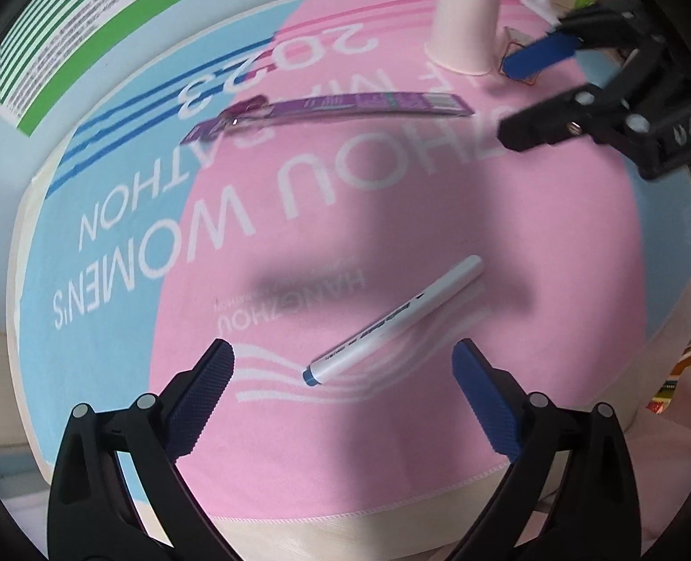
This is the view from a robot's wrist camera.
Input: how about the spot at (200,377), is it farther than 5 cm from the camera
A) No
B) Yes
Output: B) Yes
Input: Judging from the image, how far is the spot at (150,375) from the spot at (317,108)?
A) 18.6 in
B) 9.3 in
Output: B) 9.3 in
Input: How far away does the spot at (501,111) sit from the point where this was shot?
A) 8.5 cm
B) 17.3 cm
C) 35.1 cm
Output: B) 17.3 cm
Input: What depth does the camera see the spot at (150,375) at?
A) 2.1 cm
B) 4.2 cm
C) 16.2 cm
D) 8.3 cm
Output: C) 16.2 cm
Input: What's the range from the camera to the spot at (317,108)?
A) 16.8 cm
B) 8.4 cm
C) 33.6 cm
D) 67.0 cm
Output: A) 16.8 cm
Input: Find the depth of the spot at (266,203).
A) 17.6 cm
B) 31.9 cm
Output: A) 17.6 cm
